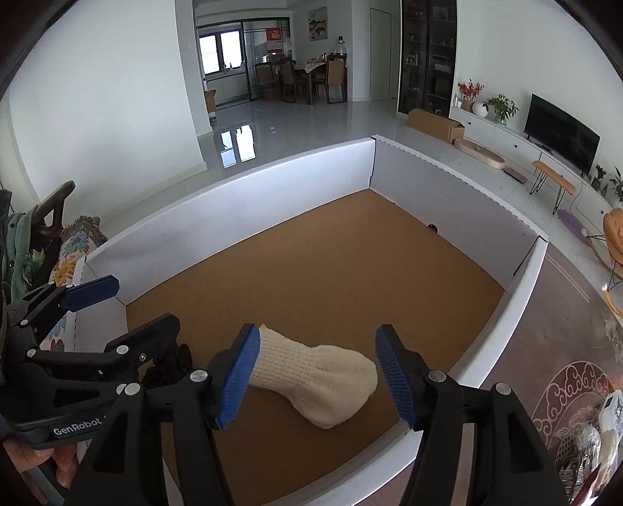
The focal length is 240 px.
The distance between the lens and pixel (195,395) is 6 centimeters.
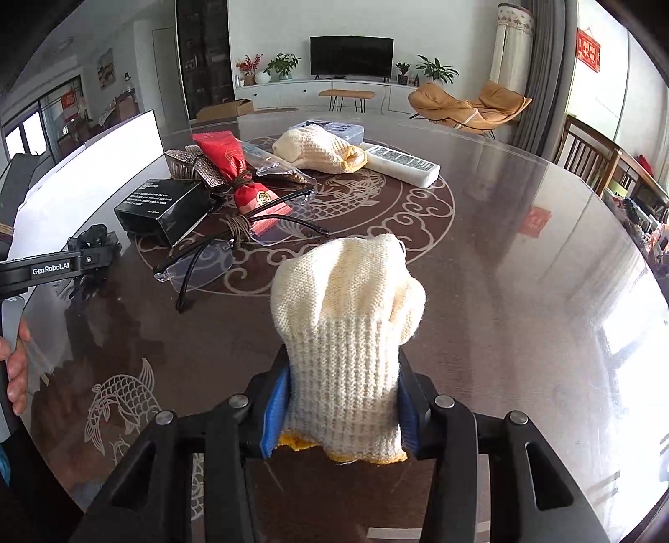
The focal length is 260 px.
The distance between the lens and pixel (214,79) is 248 centimeters.
